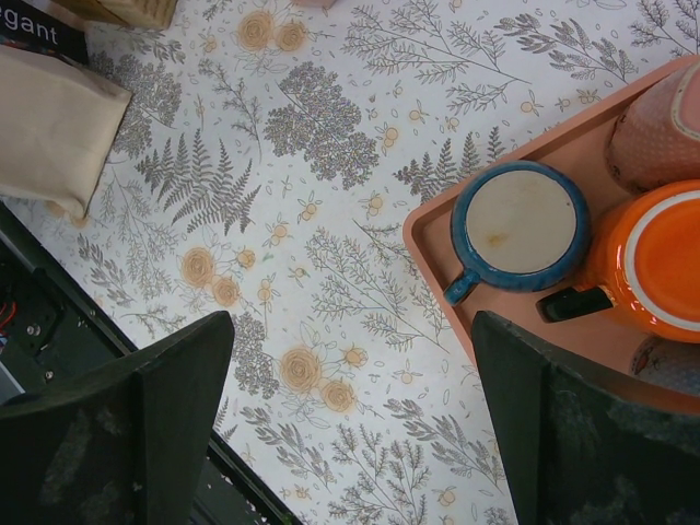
the blue mug @ 518,224 range from camera: 10.0 inches.
lens-to-orange pot @ 656,257 distance: 8.4 inches.
closer to camera (the tray @ 438,234 vs the beige cloth @ 49,130): The tray.
the surface at 132,102 z-depth: 18.1 inches.
the surface at 608,324 vs the surface at 279,330 closest: The surface at 608,324.
distance camera to the surface at 307,366: 15.2 inches.
depth of the surface at 71,98: 16.4 inches.
